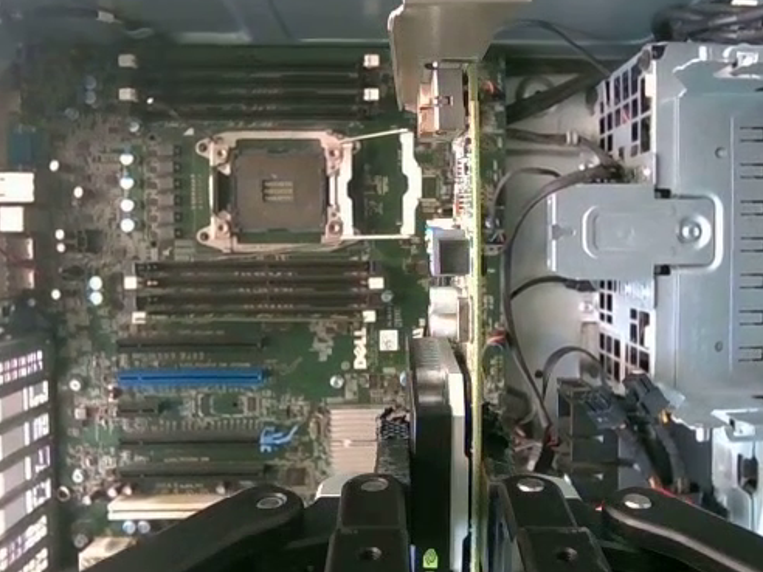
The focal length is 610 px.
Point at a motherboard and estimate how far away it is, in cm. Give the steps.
Pixel: (252, 230)
Endpoints: (22, 295), (498, 295)
Size in the image = 498 - 22 = 476 px
Physical size ≈ 29.7 cm
Depth = focal length · physical size / size in the image = 610 · 29.7 / 476 = 38.1 cm
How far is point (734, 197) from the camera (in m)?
0.31
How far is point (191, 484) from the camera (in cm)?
38.6
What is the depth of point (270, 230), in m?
0.38
